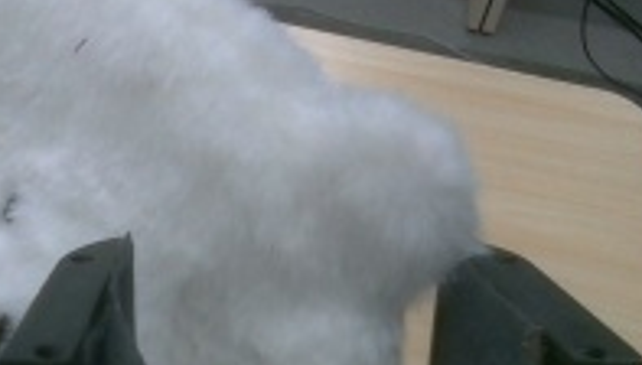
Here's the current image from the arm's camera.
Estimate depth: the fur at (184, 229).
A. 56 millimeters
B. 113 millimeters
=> B.
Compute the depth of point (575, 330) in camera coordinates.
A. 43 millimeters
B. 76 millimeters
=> B.
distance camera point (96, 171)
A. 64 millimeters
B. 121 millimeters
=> B.
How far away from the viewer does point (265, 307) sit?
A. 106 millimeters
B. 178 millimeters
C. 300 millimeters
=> A.
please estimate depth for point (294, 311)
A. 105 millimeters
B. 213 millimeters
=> A.
